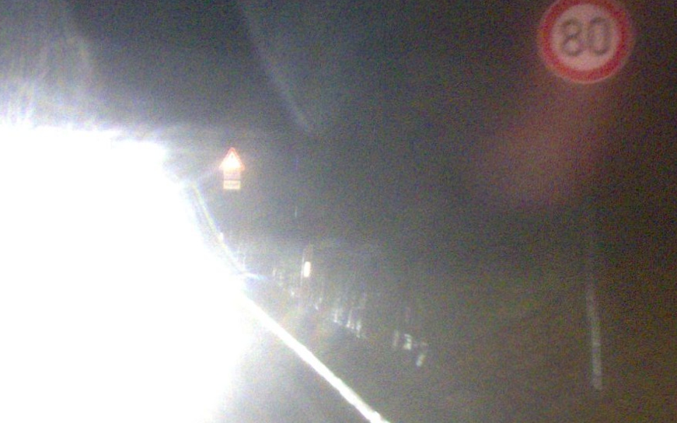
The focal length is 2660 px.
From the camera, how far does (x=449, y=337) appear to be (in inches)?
850

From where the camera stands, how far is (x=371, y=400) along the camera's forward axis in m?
20.2

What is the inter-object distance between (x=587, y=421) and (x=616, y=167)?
637 centimetres

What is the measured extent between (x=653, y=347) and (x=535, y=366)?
192 centimetres

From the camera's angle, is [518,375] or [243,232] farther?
[243,232]

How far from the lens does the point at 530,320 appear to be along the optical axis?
21.5m

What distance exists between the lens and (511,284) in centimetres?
2165

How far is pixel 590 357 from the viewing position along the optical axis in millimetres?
19653

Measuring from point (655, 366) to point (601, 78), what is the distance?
75.2 inches

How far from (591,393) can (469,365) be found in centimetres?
370

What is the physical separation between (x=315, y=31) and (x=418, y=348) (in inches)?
285

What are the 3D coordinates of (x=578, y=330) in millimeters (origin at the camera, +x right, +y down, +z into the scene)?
(1843, 909, 20635)

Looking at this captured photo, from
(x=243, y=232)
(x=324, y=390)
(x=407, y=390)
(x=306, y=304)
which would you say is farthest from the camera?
(x=243, y=232)

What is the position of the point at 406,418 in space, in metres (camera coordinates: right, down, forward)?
(0.46, 1.41, 18.29)

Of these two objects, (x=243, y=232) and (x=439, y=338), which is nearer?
(x=439, y=338)

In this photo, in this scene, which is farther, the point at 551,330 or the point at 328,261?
the point at 328,261

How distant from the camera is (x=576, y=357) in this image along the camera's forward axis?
19798 mm

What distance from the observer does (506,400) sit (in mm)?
17942

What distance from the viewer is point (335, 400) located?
66.4 ft

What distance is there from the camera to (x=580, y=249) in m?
21.7

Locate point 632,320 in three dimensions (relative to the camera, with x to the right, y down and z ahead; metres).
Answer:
(2.20, 0.82, 20.15)

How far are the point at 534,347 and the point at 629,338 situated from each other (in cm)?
124

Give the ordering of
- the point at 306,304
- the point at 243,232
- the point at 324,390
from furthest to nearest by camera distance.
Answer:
the point at 243,232 → the point at 306,304 → the point at 324,390
